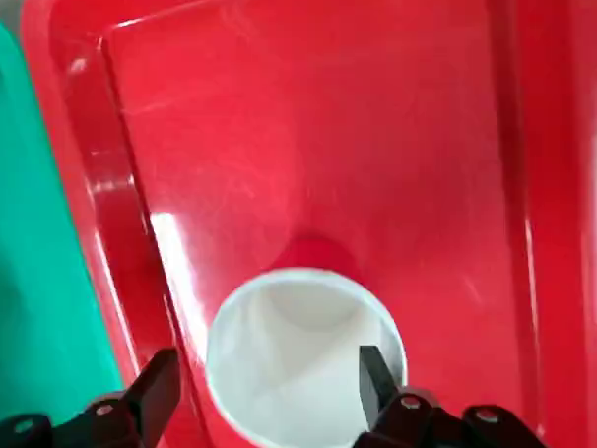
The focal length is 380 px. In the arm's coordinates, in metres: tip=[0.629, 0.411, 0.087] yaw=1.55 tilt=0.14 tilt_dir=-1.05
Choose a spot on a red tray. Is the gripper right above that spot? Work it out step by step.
Red tray: at (400, 136)
Spot straight below the gripper: (292, 294)
Error right in the picture: about 0.058 m
Error up in the picture: about 0.089 m
Picture right, in the arm's axes = (cos(yaw), sin(yaw)) = (cos(1.55), sin(1.55)) = (0.021, 1.000)
Picture up, in the arm's axes = (-sin(yaw), cos(yaw)) = (-1.000, 0.021)
Move = error right * picture right + error up * picture up = 0.058 * (0.021, 1.000) + 0.089 * (-1.000, 0.021) = (-0.088, 0.060) m
Target = tip + move = (0.629, 0.411) + (-0.088, 0.060) = (0.541, 0.471) m
Length of the move = sqrt((-0.088)^2 + 0.060^2) = 0.107 m
Lined up (within 0.02 m)? 0.107 >= 0.02, so no
